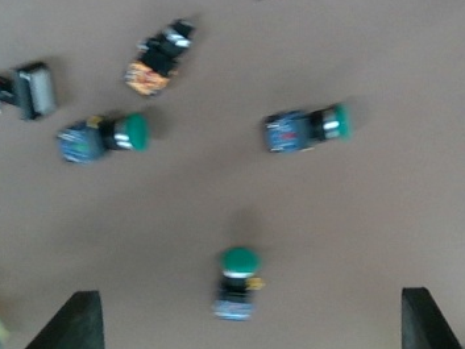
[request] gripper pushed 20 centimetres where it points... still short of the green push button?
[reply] Yes.
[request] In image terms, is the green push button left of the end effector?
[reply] Yes.
